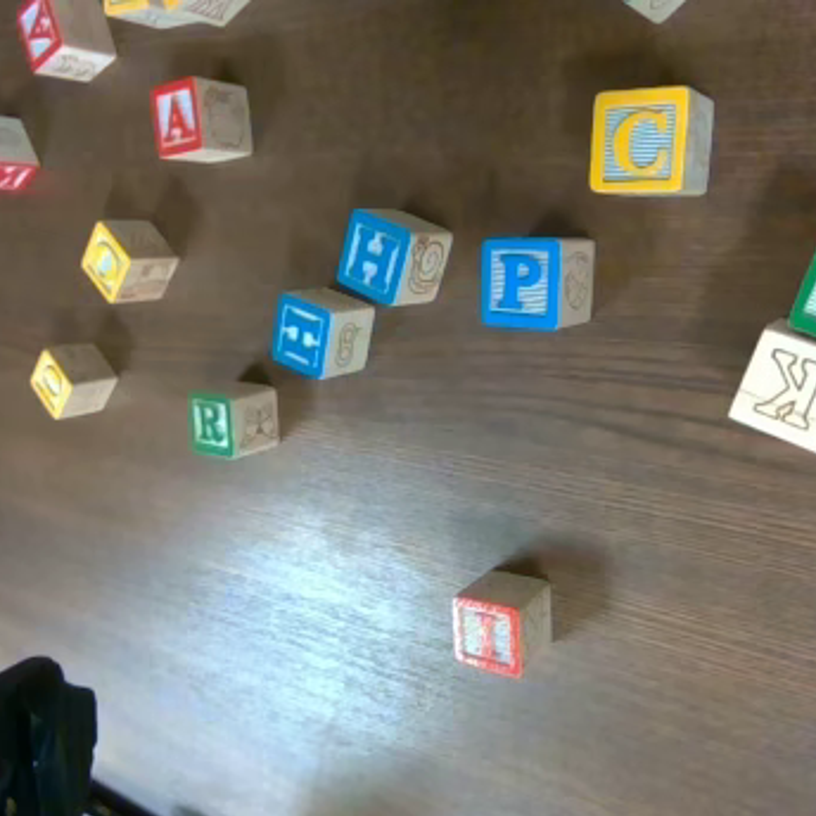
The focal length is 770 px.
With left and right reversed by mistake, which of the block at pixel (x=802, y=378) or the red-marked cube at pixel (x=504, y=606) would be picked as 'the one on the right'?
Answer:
the red-marked cube
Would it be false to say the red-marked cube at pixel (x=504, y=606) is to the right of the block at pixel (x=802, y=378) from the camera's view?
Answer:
yes
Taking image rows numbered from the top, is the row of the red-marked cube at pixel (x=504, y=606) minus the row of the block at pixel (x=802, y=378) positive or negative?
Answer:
positive
